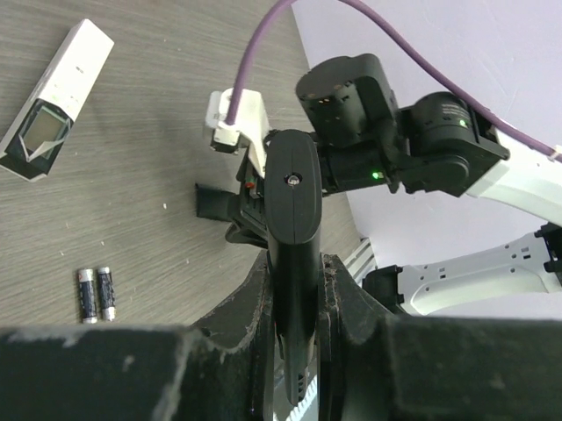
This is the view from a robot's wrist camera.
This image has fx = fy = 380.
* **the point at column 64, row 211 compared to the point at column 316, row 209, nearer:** point at column 316, row 209
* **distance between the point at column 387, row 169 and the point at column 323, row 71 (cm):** 10.2
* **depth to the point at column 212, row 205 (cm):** 45.2
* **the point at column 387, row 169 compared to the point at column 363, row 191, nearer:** point at column 387, row 169
